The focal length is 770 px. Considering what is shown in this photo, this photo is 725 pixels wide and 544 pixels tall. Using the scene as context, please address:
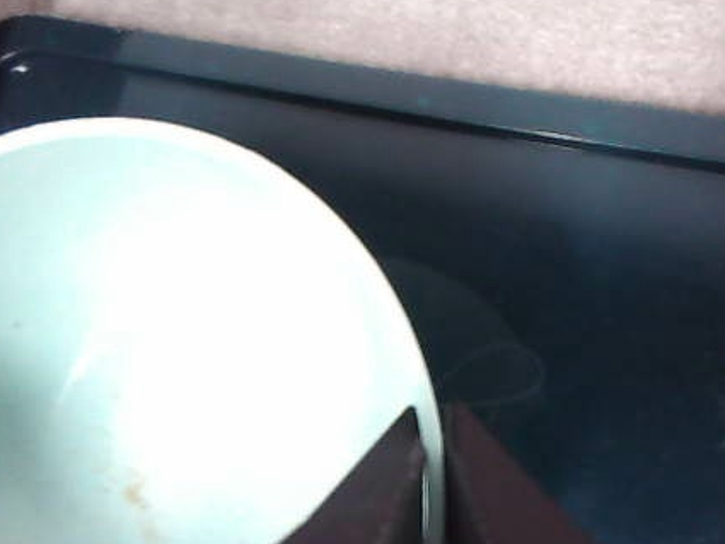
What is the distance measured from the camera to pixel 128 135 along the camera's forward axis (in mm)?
128

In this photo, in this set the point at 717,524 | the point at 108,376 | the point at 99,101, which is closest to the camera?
the point at 717,524

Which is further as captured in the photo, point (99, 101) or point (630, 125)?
point (99, 101)

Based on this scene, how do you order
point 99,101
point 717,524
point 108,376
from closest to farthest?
point 717,524
point 108,376
point 99,101

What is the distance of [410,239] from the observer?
176 millimetres

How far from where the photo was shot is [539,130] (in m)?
0.168

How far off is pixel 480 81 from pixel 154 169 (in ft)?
0.269

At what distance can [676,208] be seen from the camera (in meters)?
0.157

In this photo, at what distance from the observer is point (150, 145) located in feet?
0.425

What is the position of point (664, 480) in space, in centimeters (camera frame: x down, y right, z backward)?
(4.1, 6.0, -14.9)

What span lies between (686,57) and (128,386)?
0.139 m

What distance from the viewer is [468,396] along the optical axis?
16.6 cm

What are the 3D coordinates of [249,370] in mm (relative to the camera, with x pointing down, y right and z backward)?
(20, -23, -161)

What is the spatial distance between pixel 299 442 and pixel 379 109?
79 mm

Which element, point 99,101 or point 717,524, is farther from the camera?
point 99,101

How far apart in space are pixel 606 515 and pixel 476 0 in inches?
4.76

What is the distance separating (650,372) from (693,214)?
3.4 centimetres

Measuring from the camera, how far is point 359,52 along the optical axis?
0.192 metres

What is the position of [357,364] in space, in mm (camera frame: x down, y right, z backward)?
(18, -1, -148)

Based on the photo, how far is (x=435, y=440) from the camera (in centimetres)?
10.6

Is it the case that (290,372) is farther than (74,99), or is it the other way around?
(74,99)

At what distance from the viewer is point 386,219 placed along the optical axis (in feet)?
0.588
